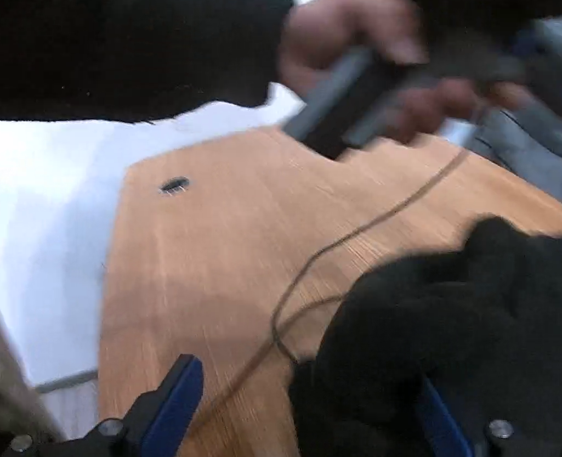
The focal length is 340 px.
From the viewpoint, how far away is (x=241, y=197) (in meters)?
0.451

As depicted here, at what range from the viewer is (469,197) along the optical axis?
1.277 feet

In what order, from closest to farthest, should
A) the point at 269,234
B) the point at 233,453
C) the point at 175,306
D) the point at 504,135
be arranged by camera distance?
1. the point at 233,453
2. the point at 175,306
3. the point at 269,234
4. the point at 504,135

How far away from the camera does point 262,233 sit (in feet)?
1.214

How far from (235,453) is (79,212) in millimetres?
776

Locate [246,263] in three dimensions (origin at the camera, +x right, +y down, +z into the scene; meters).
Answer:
(-0.034, 0.034, 0.331)

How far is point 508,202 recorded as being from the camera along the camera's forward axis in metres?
0.372

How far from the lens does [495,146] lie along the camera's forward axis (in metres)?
0.873

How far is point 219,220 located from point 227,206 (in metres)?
0.035

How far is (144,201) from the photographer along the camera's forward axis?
1.639 feet

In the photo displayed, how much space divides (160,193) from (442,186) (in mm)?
415

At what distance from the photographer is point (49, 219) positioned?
724mm

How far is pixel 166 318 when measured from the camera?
279 millimetres

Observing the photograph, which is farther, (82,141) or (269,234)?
(82,141)

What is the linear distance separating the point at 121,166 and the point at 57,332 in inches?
23.18

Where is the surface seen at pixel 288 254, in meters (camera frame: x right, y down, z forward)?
(0.007, 0.026, 0.332)

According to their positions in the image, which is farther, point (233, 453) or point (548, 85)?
point (233, 453)

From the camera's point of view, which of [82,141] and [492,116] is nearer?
[82,141]

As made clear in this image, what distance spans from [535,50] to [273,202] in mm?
366

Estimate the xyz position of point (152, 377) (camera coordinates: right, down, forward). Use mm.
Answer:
(-101, 111, 228)

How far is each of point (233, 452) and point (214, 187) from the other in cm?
38.4

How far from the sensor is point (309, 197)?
0.428 metres

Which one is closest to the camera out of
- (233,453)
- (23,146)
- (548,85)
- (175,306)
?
(548,85)
